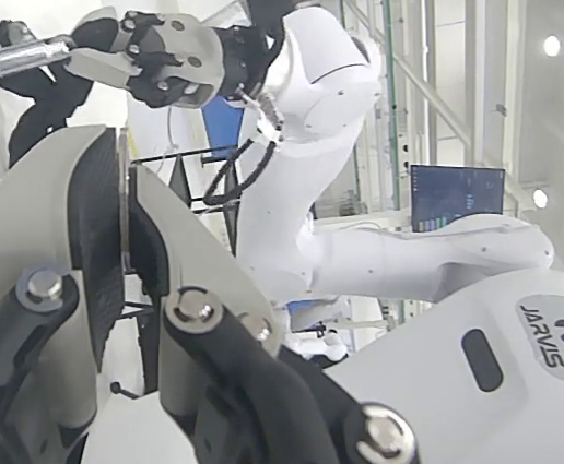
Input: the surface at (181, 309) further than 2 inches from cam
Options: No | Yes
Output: Yes
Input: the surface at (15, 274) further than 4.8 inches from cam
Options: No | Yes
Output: No
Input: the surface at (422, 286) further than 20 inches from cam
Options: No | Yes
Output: Yes
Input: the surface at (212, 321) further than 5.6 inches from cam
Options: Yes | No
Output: No
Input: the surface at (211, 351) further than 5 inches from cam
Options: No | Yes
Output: No
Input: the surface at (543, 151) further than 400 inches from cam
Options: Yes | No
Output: No
